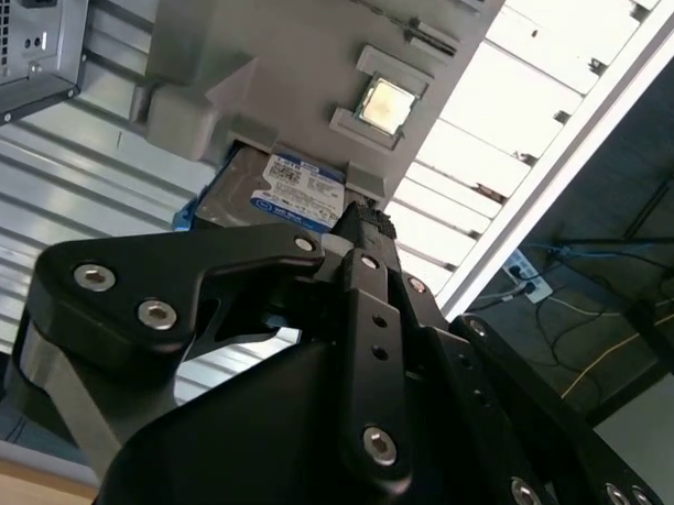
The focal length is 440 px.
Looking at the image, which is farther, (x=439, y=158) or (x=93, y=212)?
(x=93, y=212)

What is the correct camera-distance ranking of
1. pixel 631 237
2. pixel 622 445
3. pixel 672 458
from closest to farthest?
pixel 631 237
pixel 672 458
pixel 622 445

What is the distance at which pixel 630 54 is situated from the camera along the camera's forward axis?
0.315m

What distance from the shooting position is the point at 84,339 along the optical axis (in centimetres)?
6.9

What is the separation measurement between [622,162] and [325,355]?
4.517 feet

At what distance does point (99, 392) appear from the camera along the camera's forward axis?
68 mm

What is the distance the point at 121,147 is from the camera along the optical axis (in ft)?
1.208

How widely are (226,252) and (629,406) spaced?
1971 mm

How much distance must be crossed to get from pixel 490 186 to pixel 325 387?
13.01 inches

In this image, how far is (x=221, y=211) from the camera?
0.773 ft

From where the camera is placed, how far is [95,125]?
359 millimetres

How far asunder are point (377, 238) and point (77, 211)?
0.358 meters

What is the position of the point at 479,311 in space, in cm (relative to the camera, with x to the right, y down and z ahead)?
(48.0, 20.0, 146.7)

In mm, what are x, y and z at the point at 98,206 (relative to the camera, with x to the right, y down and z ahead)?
(-219, -43, 399)

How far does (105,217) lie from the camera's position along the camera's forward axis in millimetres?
404

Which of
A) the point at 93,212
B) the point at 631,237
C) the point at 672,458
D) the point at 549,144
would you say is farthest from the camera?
the point at 672,458

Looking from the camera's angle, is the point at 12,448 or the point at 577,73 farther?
the point at 12,448

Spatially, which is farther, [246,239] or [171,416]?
[246,239]

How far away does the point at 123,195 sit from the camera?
0.392 metres

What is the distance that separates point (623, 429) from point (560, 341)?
0.460 metres

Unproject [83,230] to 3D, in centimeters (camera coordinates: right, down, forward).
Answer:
(-24.2, -2.1, 41.3)

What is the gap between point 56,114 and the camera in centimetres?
35.5
